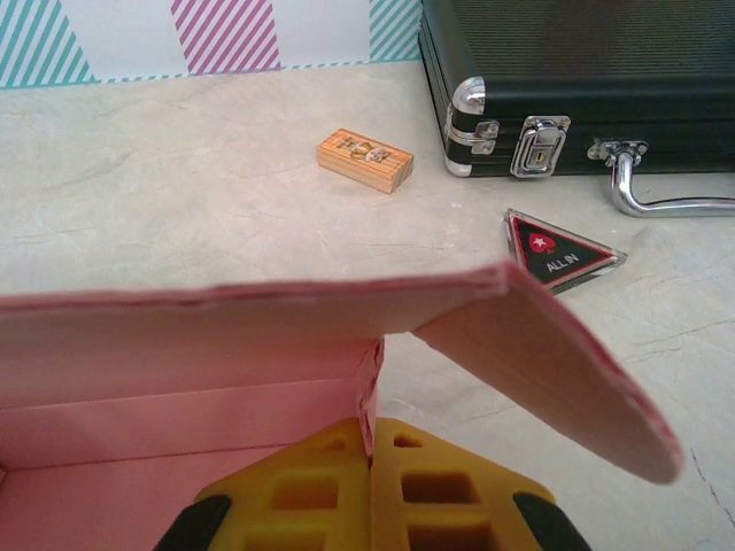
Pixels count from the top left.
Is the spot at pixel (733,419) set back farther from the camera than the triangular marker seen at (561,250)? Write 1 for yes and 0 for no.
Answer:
0
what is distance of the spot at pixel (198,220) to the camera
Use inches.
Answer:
About 11.0in.
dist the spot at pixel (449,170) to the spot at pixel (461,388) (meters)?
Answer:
About 0.155m.
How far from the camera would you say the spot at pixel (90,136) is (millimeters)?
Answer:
About 343mm.
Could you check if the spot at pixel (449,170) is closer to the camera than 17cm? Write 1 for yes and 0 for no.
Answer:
0
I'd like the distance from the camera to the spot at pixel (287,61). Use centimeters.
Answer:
About 43.2cm.
